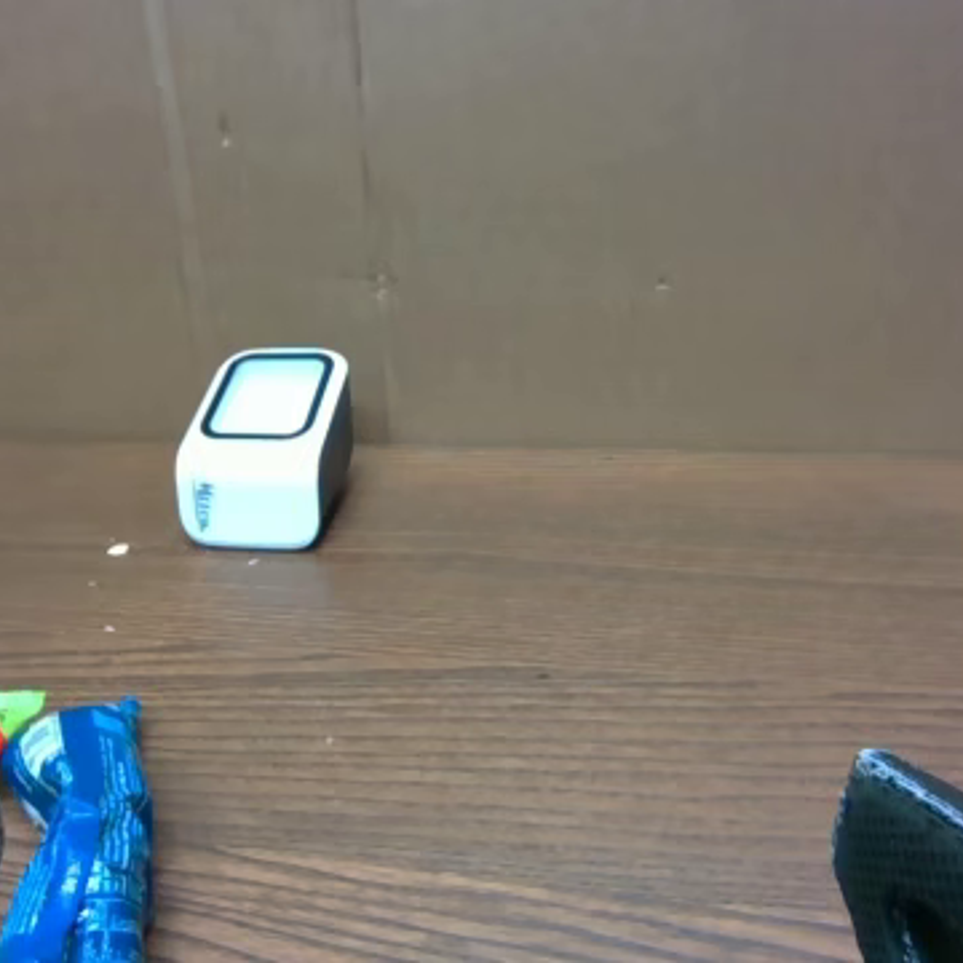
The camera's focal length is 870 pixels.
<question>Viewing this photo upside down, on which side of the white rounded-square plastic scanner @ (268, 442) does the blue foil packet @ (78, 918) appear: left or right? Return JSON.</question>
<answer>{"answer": "right"}</answer>
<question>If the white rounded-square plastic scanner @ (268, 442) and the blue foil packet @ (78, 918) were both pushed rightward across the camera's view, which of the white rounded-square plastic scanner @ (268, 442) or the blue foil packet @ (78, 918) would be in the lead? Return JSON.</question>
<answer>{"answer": "the white rounded-square plastic scanner"}</answer>
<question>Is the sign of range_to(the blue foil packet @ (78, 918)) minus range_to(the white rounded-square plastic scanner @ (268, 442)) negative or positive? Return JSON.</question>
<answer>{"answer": "negative"}</answer>
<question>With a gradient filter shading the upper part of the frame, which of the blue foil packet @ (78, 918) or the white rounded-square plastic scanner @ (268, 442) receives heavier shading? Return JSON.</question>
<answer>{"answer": "the white rounded-square plastic scanner"}</answer>
